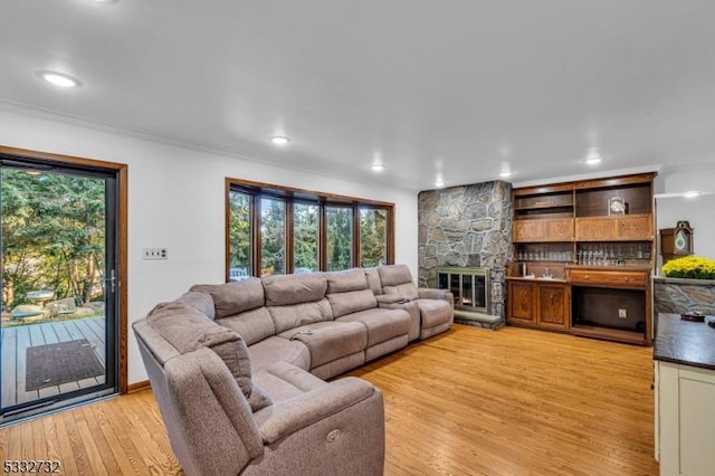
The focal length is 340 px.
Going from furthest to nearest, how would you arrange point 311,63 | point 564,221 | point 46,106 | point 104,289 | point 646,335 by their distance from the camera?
1. point 564,221
2. point 646,335
3. point 104,289
4. point 46,106
5. point 311,63

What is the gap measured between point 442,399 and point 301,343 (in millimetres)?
1352

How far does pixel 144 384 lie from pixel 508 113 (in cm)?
403

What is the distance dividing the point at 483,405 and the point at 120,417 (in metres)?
2.93

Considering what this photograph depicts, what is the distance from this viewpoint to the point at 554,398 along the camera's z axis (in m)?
2.95

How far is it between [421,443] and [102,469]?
2.00 meters

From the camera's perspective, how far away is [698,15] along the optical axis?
4.97ft

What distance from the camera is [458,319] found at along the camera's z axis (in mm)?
5715

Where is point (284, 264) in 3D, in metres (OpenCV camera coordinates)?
(-1.00, 0.36, 4.59)

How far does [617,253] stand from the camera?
5.09m

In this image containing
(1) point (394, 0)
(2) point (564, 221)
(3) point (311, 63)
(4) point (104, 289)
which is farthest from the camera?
(2) point (564, 221)

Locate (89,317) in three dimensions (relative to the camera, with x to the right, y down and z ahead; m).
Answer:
(-2.41, 0.72, 3.03)

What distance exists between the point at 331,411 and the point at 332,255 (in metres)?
3.79

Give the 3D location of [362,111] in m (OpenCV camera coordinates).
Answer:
(0.04, -1.00, 2.65)

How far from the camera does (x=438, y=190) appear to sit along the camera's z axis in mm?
6395

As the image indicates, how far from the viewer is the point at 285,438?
1401 mm

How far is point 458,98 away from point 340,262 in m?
3.49

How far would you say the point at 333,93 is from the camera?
2.33 metres

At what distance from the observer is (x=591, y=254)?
5.25 m

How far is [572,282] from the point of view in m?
4.99

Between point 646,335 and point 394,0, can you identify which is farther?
point 646,335

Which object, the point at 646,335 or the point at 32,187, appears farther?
the point at 646,335

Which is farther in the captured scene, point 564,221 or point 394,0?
point 564,221
